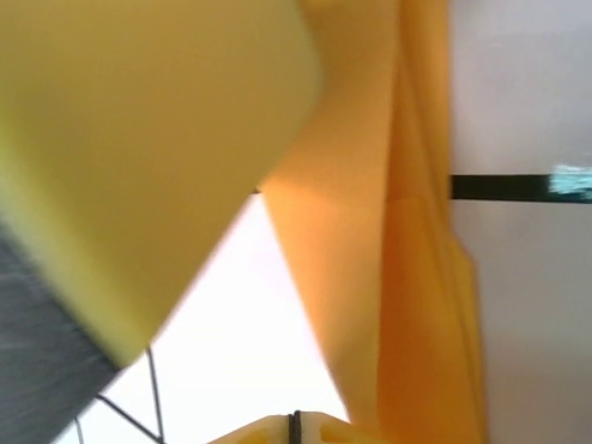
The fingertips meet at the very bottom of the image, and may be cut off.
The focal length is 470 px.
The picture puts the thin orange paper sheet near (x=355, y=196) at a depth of nine centimetres.
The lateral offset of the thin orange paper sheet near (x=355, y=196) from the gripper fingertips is one centimetre to the right.
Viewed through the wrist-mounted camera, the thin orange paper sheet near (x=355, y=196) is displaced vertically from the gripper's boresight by four centimetres up.
